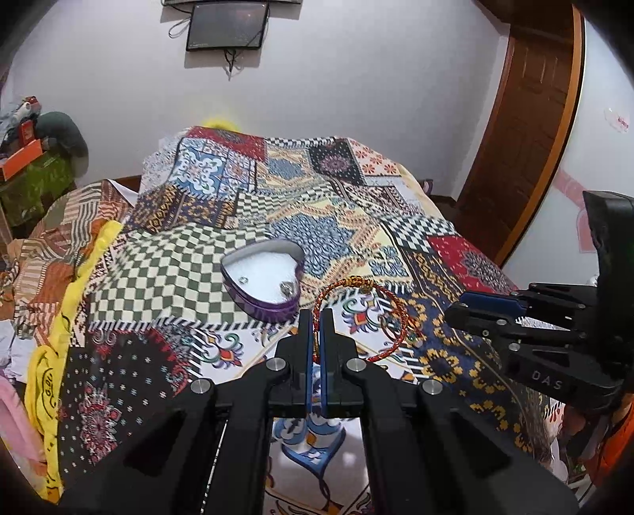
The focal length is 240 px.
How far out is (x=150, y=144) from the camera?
105.2cm

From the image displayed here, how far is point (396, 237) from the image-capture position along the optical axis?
33.7 centimetres

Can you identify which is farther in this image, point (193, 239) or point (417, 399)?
point (193, 239)

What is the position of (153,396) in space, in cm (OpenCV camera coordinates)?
(-14.6, 12.5, 15.2)

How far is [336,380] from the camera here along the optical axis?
0.074 m

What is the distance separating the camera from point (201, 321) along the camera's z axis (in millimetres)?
232

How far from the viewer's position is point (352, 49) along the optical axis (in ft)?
3.372

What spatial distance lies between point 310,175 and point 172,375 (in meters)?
0.553

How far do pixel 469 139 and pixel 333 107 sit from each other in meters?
1.324

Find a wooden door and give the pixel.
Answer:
(527, 131)

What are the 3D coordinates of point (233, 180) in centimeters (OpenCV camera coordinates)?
(-18.7, -16.6, 50.3)

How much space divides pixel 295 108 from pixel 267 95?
182 mm

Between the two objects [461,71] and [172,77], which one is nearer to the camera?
[172,77]

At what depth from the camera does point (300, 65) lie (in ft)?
3.422

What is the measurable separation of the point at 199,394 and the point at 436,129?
203.8 centimetres

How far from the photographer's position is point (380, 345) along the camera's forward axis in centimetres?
20.0

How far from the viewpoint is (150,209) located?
0.391 meters

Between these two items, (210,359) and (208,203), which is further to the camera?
(208,203)
